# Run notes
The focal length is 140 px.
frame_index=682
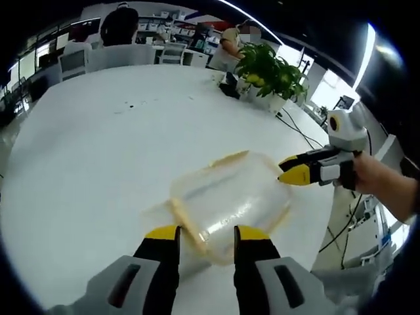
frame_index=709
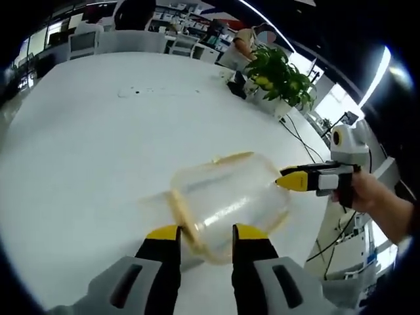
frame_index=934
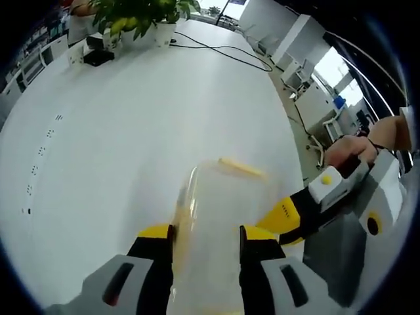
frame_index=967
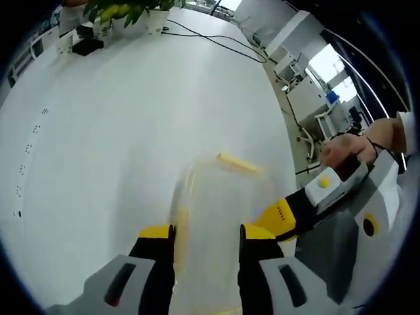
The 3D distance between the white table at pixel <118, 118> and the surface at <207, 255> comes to 0.248 meters.
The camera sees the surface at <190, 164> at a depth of 0.204 meters.
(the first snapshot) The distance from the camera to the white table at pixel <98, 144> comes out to 0.215 meters.
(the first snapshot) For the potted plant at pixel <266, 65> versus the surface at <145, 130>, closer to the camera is the surface at <145, 130>.
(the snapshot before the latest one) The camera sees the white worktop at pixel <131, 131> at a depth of 0.204 meters.
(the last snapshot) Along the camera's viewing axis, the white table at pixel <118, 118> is 0.181 meters out.
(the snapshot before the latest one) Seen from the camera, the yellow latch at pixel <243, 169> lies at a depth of 0.239 meters.
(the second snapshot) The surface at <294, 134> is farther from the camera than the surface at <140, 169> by 0.438 meters.
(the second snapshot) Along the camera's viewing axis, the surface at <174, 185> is 0.205 meters out.
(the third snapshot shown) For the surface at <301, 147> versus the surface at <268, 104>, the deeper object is the surface at <301, 147>.
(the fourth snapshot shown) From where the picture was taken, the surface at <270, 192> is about 0.247 meters away.
